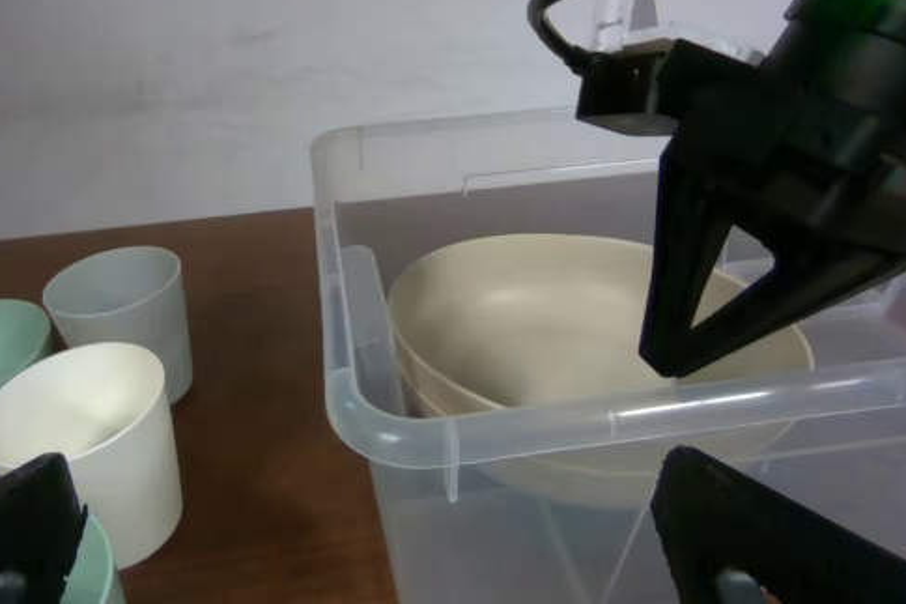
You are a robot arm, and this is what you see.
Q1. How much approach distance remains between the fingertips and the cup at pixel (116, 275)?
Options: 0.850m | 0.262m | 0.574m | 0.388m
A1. 0.262m

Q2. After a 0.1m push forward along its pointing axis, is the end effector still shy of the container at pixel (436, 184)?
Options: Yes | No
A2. Yes

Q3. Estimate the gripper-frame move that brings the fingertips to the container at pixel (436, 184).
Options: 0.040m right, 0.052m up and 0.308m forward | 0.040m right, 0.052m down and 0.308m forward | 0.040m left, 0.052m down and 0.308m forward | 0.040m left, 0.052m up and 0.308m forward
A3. 0.040m right, 0.052m down and 0.308m forward

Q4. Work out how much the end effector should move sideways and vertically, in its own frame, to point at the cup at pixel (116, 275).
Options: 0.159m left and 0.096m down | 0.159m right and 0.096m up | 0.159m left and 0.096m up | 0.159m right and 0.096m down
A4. 0.159m left and 0.096m down

